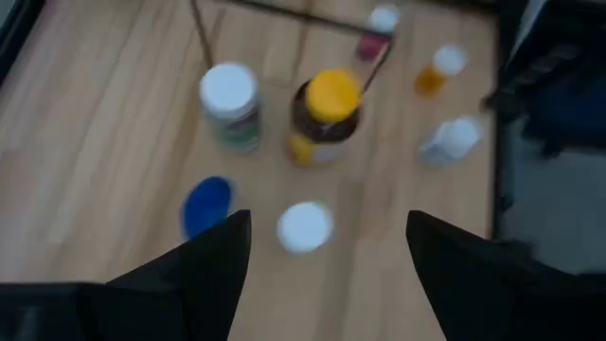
Query: From the camera's perspective, should a hand pushing the blue cap seen at (x=207, y=207) sideways toward the gripper start on its left or right side?
Result: left
Query: If someone looked at this image through the back of the sheet, on which side of the white cap seen at (x=305, y=227) would they see the blue cap seen at (x=207, y=207), right or left?
Result: right
